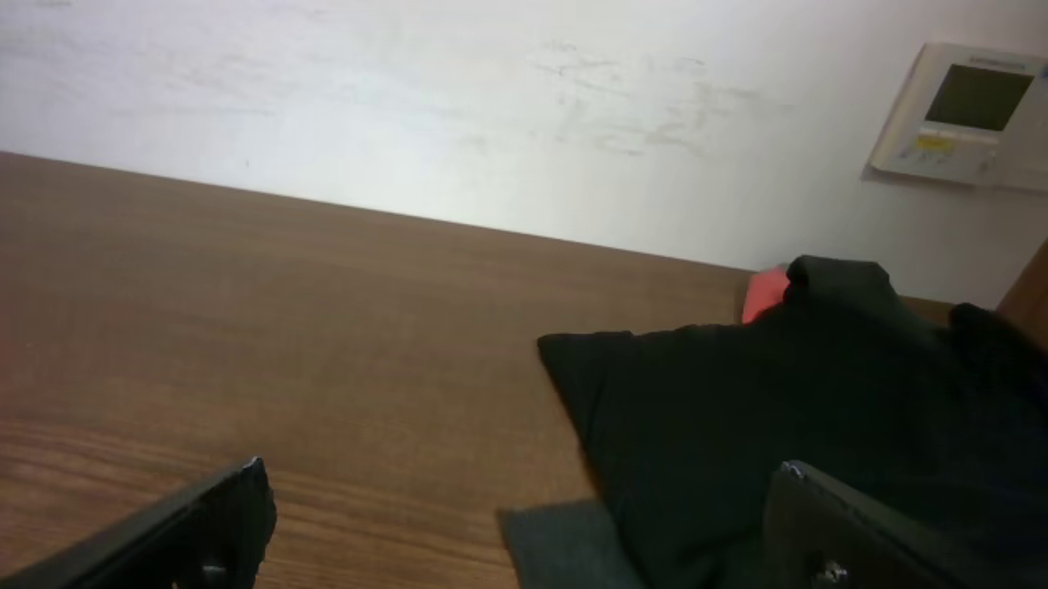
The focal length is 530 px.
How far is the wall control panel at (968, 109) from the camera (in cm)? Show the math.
Actual size: about 13.4 cm
Endpoints: (958, 182), (977, 49)
Size in pixels = sqrt((977 - 958)^2 + (182 - 49)^2) = 134 px
Depth = focal length * actual size / size in pixels = 530 * 13.4 / 134 = 53.0 cm
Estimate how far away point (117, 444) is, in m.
0.297
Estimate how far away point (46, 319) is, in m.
0.382
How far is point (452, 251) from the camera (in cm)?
57.0
